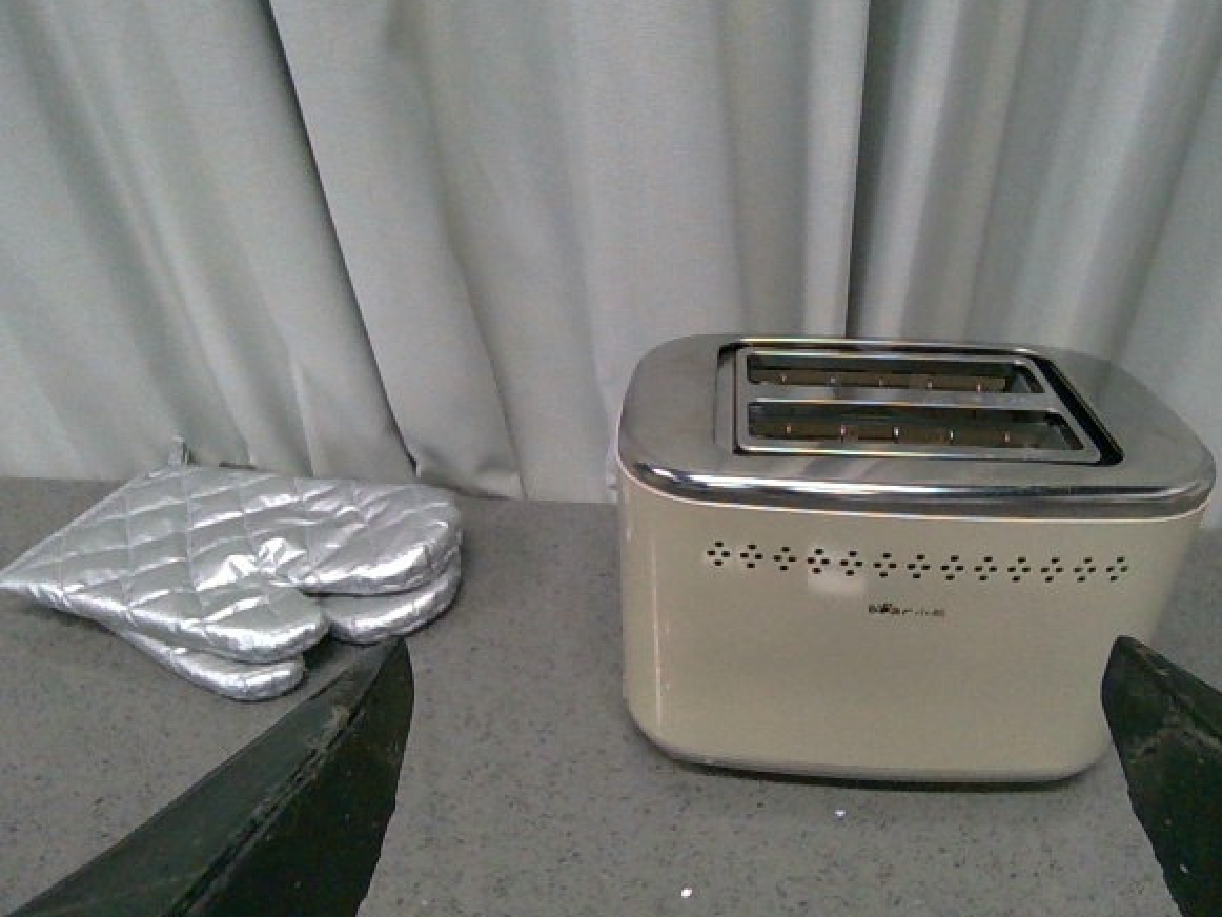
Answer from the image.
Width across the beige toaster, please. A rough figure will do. 23 cm
